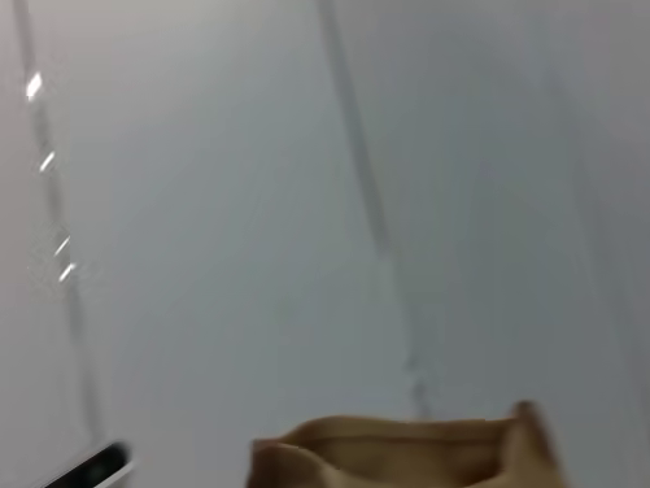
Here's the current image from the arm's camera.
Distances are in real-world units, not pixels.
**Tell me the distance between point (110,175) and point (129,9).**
approximately 21.1 cm

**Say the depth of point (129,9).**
approximately 98.0 cm

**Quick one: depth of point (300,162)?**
approximately 101.4 cm

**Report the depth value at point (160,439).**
approximately 88.4 cm

